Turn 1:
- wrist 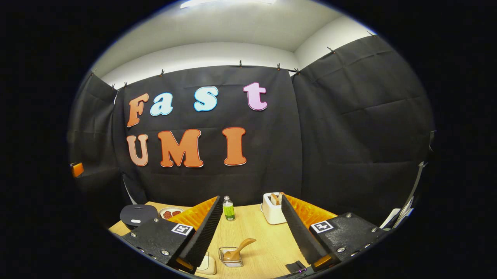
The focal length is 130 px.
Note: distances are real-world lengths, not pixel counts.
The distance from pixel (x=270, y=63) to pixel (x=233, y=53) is 0.467 meters.
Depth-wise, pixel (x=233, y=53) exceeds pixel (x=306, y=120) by 0.186 meters.
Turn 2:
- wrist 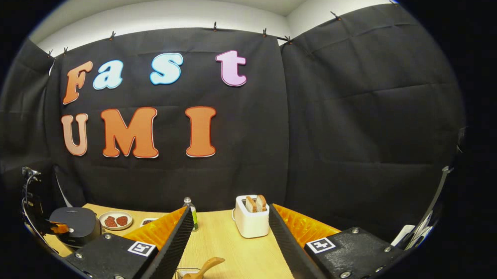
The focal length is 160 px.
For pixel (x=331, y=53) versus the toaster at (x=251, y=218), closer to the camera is the toaster at (x=251, y=218).
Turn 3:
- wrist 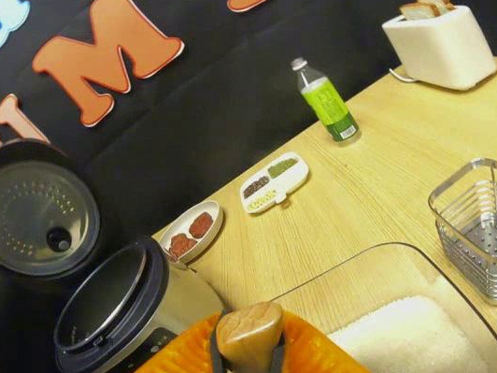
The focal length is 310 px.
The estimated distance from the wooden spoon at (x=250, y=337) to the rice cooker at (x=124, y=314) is 0.213 meters.
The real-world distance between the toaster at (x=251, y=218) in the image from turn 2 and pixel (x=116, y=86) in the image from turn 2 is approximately 1.023 meters.
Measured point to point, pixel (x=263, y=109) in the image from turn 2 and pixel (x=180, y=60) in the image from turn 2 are 0.587 meters apart.
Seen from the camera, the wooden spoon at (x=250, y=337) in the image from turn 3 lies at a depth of 0.101 meters.
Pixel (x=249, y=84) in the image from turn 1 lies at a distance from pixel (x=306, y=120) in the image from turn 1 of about 0.568 meters.
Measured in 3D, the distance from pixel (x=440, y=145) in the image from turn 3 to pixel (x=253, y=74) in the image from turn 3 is 0.499 meters.
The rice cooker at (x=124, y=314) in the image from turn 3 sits 0.254 meters from the camera.
